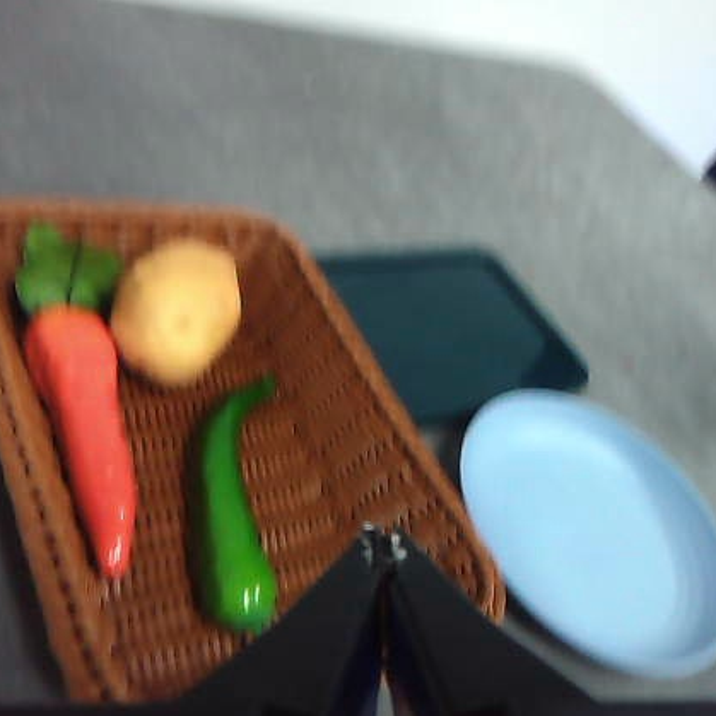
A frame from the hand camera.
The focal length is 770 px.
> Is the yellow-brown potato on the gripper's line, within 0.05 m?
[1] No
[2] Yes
[1] No
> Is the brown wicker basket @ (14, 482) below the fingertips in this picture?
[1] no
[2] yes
[1] no
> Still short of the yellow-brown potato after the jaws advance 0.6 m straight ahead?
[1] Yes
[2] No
[2] No
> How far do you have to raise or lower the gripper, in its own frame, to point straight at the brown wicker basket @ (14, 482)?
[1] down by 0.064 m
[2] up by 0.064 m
[1] down by 0.064 m
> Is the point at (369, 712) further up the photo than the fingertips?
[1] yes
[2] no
[2] no
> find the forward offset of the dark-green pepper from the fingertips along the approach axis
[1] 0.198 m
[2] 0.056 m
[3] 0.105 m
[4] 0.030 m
[1] 0.198 m
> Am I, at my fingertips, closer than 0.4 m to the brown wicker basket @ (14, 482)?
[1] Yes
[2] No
[1] Yes
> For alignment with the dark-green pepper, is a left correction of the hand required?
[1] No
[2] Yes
[2] Yes
